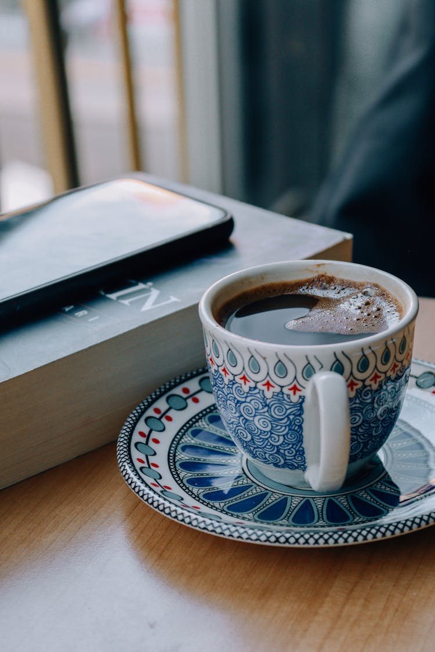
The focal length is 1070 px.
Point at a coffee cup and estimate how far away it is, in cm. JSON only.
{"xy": [307, 375], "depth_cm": 30.8}
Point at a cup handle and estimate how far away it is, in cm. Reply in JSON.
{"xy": [326, 431], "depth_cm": 29.9}
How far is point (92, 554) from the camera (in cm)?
32.1
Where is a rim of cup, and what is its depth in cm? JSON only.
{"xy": [308, 270], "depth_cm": 36.1}
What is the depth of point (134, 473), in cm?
32.7
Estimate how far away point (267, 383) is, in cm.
31.4
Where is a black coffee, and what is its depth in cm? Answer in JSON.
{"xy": [312, 311], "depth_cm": 34.6}
